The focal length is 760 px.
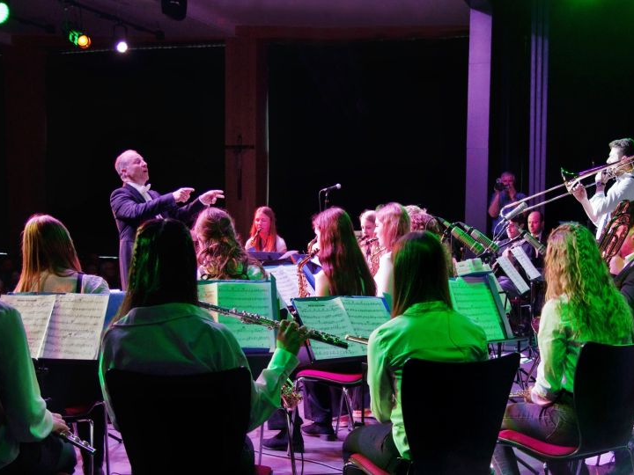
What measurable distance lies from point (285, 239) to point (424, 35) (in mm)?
3410

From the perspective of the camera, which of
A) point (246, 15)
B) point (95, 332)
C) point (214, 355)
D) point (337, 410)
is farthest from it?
point (246, 15)

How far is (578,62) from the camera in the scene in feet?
28.2

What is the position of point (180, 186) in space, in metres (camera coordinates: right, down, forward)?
(-1.96, -0.73, 10.86)

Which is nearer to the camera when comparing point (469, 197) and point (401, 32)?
point (469, 197)

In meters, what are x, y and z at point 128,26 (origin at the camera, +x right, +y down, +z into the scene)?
(-2.52, -2.82, 10.13)

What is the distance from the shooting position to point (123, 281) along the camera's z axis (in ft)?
17.1

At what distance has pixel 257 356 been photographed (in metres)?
3.17

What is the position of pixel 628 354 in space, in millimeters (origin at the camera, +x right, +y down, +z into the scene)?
(1042, 394, 2535)

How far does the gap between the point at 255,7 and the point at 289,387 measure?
6.63 metres

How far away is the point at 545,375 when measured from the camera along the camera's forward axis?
276 centimetres

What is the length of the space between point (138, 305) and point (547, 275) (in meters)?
1.63

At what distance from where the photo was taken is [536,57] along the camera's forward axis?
785 cm

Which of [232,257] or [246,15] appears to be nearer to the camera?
[232,257]

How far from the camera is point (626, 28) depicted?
8.38 metres

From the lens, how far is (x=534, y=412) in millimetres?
2801

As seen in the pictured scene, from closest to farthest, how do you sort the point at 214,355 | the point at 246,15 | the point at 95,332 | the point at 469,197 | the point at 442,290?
the point at 214,355, the point at 442,290, the point at 95,332, the point at 469,197, the point at 246,15

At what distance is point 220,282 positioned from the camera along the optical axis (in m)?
3.15

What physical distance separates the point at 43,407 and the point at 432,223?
341 centimetres

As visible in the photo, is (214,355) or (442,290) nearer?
(214,355)

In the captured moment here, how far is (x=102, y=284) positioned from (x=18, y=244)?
771cm

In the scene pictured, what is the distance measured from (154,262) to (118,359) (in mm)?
280

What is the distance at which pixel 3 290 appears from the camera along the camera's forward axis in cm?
797
